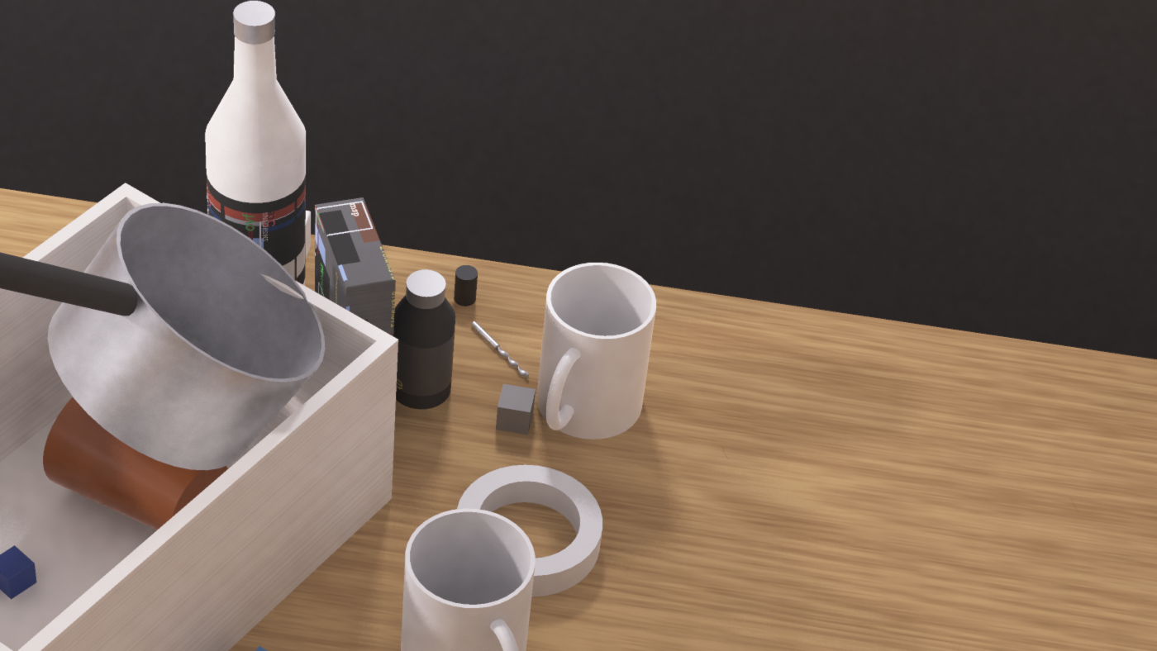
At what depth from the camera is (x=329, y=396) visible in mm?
1718

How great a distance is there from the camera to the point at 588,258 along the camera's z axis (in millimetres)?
2399

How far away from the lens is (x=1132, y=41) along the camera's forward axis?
2143mm

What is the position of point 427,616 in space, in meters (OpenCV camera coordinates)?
(-0.103, 0.198, 1.687)

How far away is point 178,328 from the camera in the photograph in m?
1.83

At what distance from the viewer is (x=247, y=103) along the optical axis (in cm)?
184.2

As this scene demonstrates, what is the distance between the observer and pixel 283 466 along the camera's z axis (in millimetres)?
1704

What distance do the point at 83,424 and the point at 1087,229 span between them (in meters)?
0.98

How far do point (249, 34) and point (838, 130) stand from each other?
655mm

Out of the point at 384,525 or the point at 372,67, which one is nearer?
the point at 384,525

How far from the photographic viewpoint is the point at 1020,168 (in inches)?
88.77

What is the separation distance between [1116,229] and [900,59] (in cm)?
27.6

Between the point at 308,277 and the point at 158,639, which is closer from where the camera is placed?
the point at 158,639

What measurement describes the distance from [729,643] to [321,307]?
0.38 meters

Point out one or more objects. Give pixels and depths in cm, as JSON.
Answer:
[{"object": "pot", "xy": [154, 362], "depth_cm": 165.6}, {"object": "block", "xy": [16, 572], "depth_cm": 176.8}]

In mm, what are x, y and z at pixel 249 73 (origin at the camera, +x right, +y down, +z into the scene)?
(-243, -186, 1826)

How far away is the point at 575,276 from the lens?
1.93m

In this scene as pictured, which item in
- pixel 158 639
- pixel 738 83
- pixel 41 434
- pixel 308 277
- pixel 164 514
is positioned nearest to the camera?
pixel 158 639
